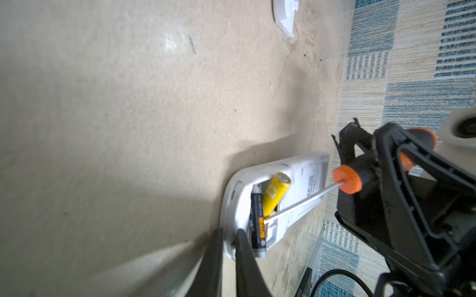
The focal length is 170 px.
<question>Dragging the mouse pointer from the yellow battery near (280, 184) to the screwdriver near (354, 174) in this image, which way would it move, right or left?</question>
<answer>right</answer>
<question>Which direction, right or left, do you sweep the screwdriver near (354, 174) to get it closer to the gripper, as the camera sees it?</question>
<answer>left</answer>
